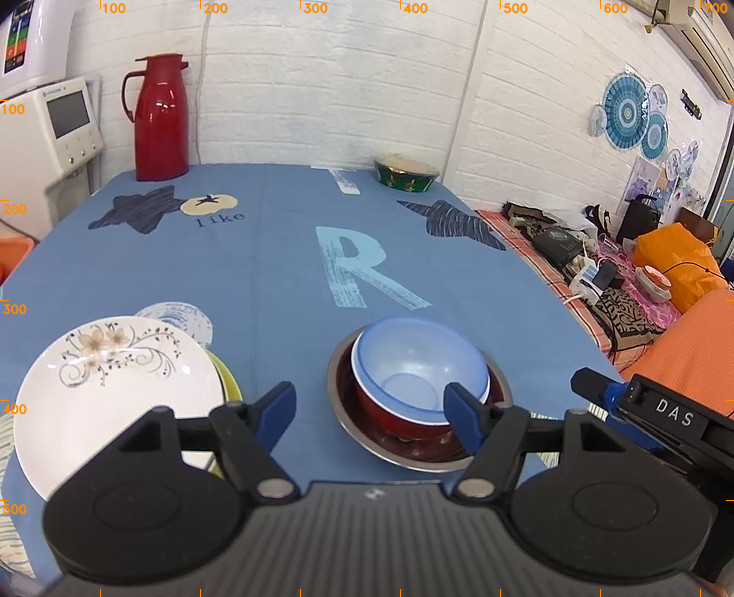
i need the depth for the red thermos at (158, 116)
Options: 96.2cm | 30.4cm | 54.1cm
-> 54.1cm
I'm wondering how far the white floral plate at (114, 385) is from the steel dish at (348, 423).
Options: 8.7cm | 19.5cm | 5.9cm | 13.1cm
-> 19.5cm
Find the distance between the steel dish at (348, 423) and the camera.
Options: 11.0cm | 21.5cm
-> 21.5cm
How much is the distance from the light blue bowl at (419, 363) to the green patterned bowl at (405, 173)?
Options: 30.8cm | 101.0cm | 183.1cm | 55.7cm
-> 55.7cm
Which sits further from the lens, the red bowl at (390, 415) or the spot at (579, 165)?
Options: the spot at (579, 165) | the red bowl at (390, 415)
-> the spot at (579, 165)
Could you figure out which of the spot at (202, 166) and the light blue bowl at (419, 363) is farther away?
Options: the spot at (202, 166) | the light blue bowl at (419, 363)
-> the spot at (202, 166)
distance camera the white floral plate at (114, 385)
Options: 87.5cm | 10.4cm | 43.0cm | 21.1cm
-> 21.1cm
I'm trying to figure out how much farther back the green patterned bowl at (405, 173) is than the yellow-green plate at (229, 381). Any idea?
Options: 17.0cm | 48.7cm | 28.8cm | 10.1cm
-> 48.7cm
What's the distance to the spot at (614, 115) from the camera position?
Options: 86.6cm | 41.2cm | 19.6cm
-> 86.6cm
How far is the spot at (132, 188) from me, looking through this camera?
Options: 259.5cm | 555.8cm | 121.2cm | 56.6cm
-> 56.6cm
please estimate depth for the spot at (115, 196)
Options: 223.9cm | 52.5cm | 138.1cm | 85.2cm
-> 52.5cm
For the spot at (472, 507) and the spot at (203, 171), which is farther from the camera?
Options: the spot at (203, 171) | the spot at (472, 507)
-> the spot at (203, 171)
